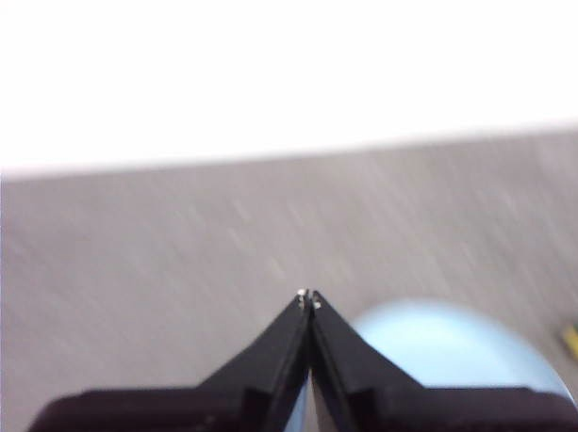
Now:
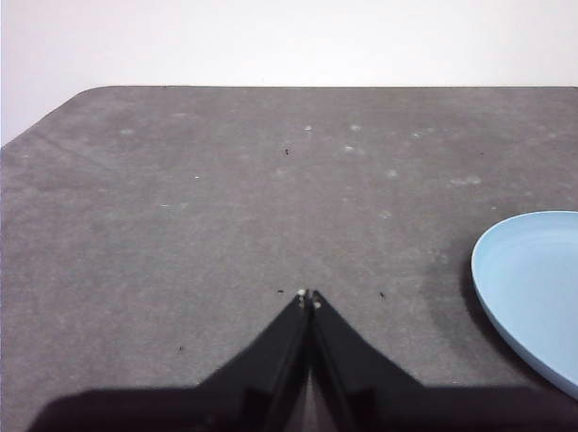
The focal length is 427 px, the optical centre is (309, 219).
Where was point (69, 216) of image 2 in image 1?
out of view
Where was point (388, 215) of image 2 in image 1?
hidden
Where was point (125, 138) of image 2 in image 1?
[15, 256]
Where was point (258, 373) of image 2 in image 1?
on the gripper
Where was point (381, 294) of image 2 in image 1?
hidden
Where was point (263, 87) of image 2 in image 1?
[156, 168]
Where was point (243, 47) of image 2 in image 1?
[132, 134]
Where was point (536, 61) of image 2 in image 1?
[401, 126]
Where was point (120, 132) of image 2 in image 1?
[8, 247]
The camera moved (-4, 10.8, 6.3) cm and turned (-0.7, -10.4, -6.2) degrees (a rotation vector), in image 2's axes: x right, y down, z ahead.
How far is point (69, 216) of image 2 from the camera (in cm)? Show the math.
Match in image 1: out of view, so can't triangulate
Depth by eye ≈ 39.1 cm
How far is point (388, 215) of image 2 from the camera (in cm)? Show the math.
Match in image 1: hidden, so can't triangulate
Depth by eye ≈ 40.1 cm
